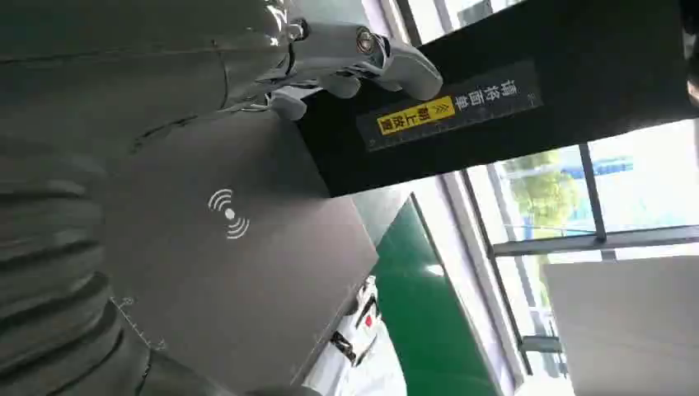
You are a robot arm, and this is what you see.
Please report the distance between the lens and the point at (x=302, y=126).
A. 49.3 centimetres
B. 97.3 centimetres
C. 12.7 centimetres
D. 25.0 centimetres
A
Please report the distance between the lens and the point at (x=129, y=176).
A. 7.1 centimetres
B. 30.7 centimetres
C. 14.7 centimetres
B
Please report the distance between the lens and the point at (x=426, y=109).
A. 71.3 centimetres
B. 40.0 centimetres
B
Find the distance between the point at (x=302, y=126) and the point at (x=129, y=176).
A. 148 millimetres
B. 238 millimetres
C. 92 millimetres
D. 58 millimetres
B
